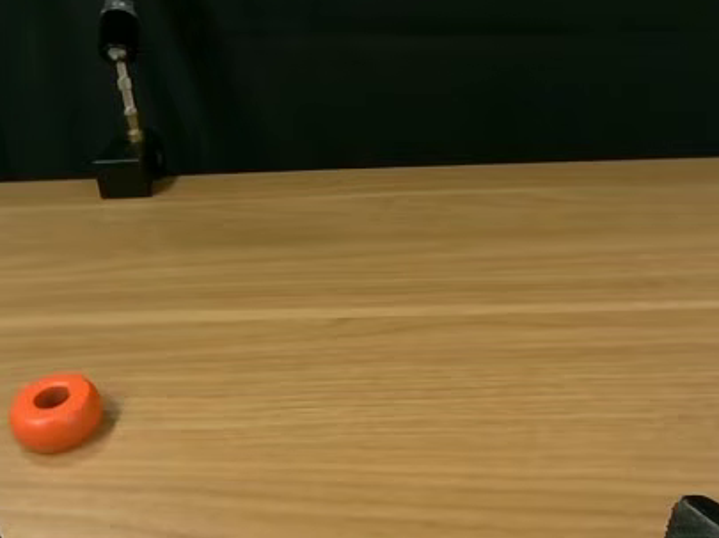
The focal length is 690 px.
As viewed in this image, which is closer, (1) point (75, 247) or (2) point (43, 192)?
(1) point (75, 247)

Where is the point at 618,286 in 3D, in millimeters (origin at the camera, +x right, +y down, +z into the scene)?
(160, 11, 433)

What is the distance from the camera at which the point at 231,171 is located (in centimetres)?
75.3

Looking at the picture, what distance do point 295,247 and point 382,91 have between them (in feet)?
0.862

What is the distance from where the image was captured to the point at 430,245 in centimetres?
48.7

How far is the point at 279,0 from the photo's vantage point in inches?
25.87

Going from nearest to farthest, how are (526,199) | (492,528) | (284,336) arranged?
(492,528) → (284,336) → (526,199)

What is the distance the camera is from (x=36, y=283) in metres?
0.467

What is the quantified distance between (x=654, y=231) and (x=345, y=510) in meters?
0.321

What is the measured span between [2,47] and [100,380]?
18.43 inches

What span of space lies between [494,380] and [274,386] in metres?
0.115

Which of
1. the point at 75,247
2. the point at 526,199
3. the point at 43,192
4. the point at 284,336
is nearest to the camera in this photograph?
the point at 284,336

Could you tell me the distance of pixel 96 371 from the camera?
377mm

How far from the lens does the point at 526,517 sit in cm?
28.3

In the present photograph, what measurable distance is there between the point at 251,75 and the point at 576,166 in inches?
12.83

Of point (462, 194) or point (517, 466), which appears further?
point (462, 194)

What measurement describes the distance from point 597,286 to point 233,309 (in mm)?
226

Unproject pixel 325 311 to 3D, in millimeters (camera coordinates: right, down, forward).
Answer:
(-21, 26, 421)

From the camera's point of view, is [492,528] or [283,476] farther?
[283,476]

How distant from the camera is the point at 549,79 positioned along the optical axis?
0.671 meters

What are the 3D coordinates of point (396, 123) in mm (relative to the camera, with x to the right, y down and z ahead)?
(37, -147, 706)

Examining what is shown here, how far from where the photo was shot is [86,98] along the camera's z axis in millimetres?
697

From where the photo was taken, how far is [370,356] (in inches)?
15.01
